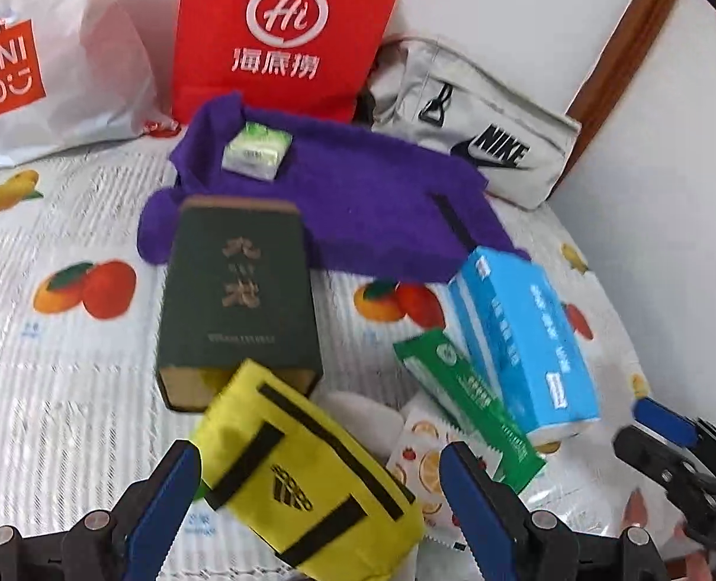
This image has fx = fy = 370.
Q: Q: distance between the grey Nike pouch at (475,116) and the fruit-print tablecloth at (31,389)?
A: 53.4 cm
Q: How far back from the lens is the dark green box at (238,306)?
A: 16.9 cm
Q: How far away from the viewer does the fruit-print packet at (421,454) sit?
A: 17.7 cm
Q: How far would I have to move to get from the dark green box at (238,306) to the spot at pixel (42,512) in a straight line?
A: 16.4 cm
